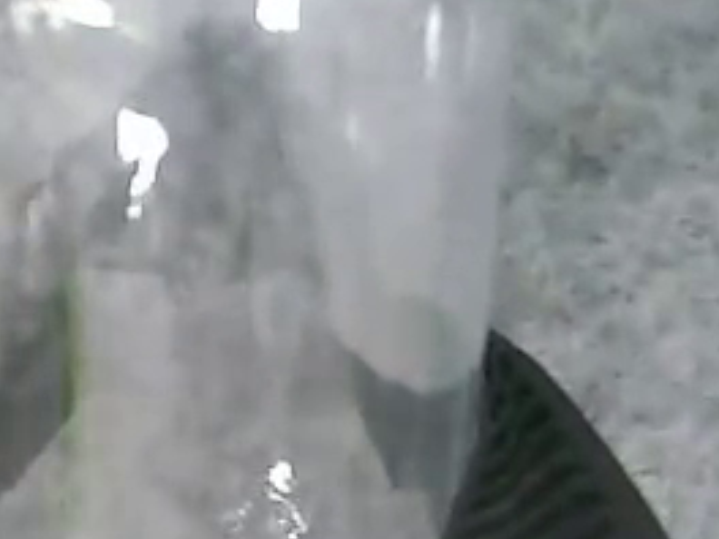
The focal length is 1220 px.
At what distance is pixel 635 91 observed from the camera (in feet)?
0.352

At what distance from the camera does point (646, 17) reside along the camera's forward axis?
104mm

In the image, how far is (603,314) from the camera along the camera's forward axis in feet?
0.386

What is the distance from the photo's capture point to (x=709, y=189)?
112 mm

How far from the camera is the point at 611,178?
0.111m

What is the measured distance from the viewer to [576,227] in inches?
4.47

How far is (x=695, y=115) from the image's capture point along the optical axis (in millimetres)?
109

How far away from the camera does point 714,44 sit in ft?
0.347

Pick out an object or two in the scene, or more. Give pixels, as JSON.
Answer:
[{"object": "clear bottle", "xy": [230, 55]}]
